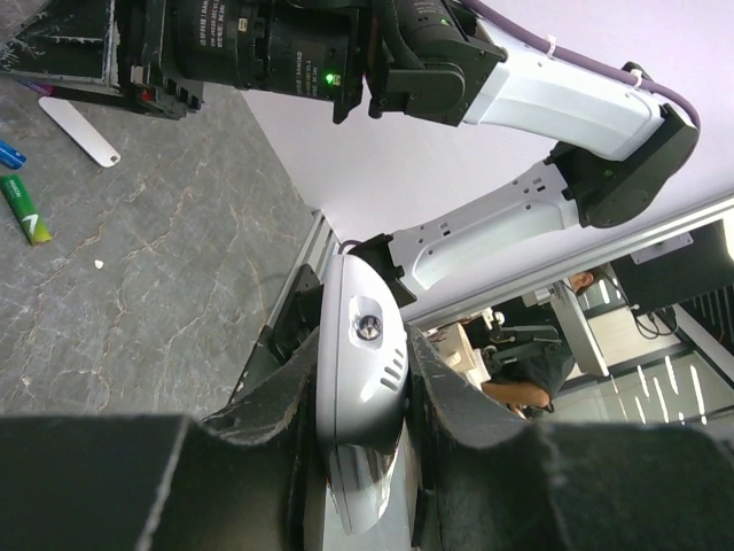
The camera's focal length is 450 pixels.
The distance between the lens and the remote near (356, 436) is 87 millimeters.
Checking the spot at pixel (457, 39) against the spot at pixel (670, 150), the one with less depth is the spot at pixel (457, 39).
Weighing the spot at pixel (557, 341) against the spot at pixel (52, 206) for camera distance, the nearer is the spot at pixel (52, 206).
